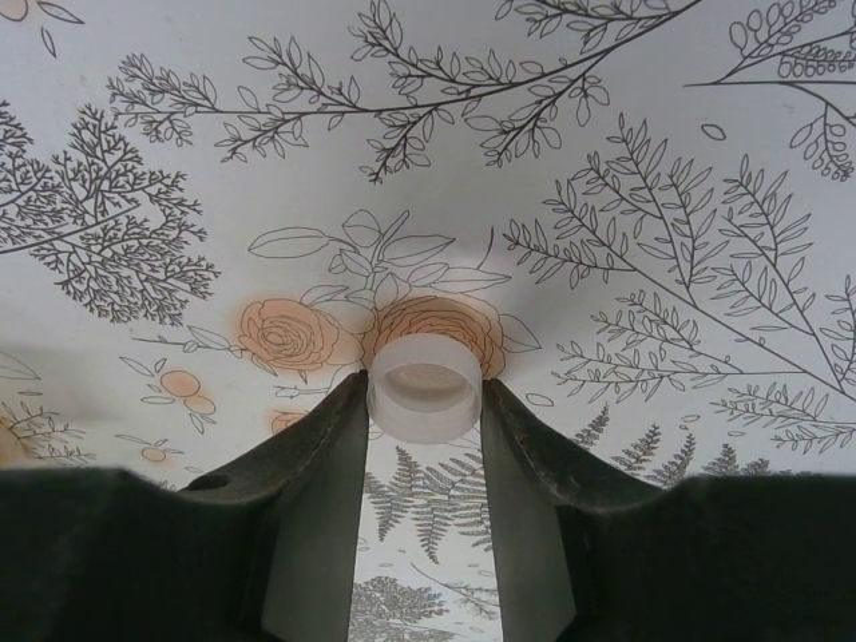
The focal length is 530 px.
Q: lateral offset of the cloth seen at [669, 134] from the end effector's fingertips.
(1) left: 50 millimetres
(2) right: 50 millimetres
-> 2
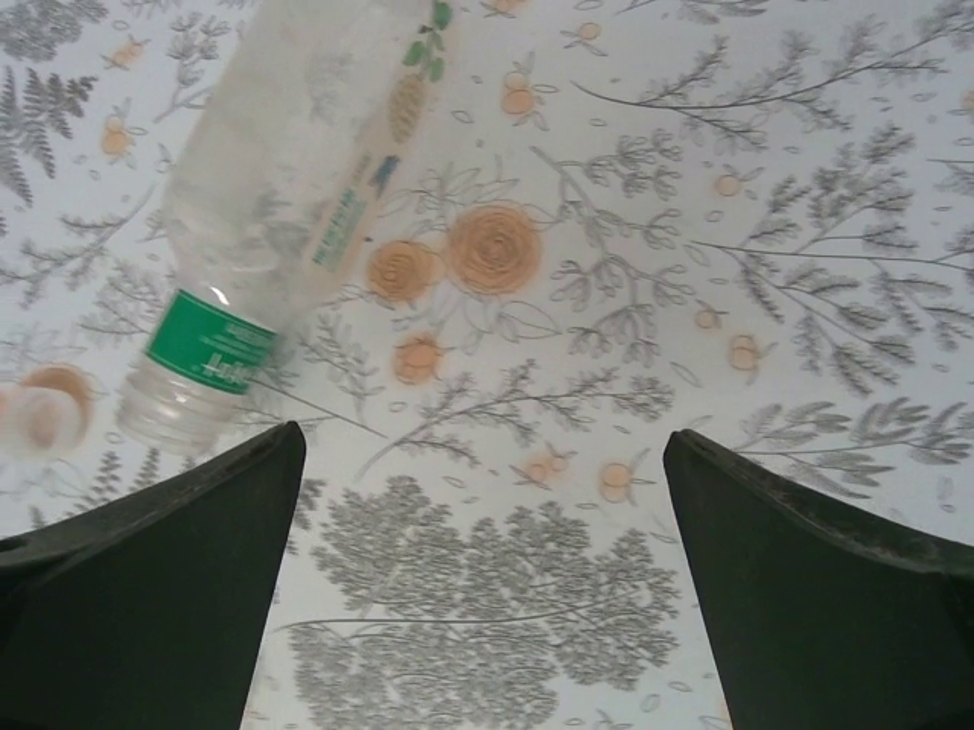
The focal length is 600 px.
Q: lateral offset of the pale cap seen at [38, 418] from the end effector's fingertips.
(1) left: 208 millimetres
(2) right: 208 millimetres
-> 1
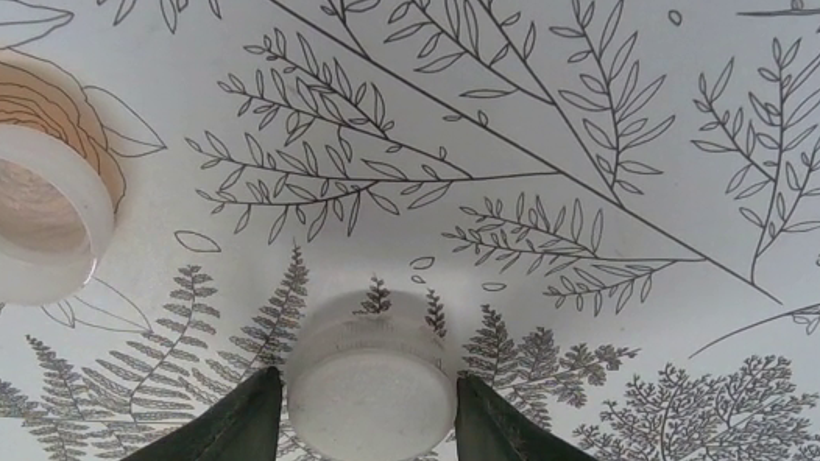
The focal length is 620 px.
Q: lateral offset of the white cap seen at [373, 391] from the end effector's fingertips. Use mm.
-> right: 2 millimetres
